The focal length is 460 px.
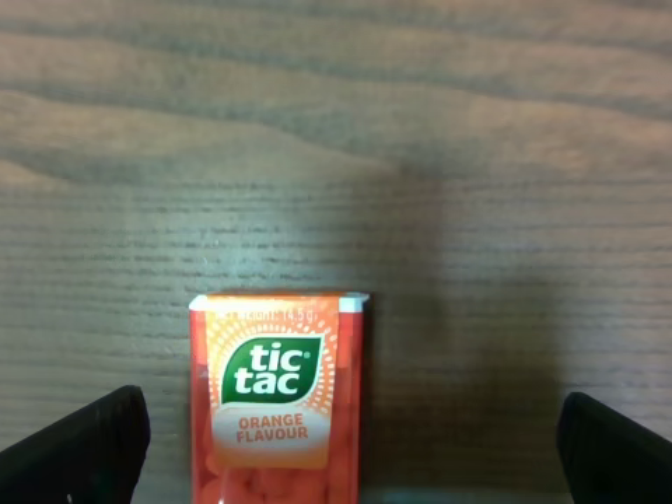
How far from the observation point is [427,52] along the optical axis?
11.3 cm

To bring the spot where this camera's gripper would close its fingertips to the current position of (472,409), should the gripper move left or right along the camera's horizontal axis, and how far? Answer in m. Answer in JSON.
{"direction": "right", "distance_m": 0.031}

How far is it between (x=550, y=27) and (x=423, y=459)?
0.11 metres

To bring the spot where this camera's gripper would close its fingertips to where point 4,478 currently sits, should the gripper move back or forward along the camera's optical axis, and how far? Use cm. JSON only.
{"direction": "back", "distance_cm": 3.1}

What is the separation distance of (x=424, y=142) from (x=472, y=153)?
12 mm

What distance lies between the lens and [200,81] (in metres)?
0.12

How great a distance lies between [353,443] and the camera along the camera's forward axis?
0.319 feet

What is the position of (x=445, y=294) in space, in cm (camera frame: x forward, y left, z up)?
(11.0, -2.7, -1.0)

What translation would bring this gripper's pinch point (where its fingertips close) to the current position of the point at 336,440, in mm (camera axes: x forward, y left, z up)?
(0, 2, -4)

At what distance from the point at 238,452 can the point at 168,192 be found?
6.4cm

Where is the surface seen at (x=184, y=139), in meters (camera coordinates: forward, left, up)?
(0.115, 0.038, 0.028)

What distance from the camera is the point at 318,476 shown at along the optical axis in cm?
9.7

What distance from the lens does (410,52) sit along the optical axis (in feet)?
0.37

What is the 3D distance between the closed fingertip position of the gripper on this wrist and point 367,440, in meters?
0.02

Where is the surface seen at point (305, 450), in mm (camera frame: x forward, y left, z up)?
(97, 6, -42)

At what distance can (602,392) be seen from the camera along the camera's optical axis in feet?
0.35

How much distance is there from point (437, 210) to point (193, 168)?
0.06 m

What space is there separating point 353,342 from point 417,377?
0.077ft

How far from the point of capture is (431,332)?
0.362 feet

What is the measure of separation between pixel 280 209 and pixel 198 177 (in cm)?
2.3

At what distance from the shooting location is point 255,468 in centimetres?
9.7

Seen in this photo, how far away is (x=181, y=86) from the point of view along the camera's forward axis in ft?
0.38
